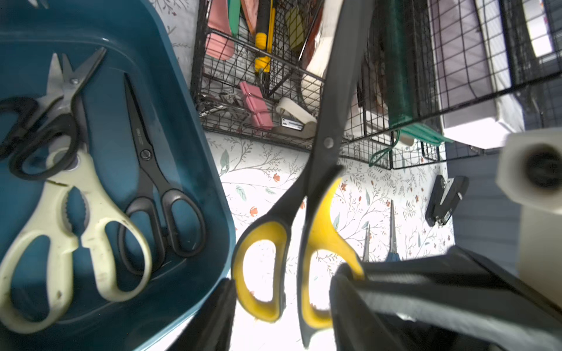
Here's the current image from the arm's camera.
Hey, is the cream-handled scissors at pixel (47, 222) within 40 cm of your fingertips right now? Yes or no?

yes

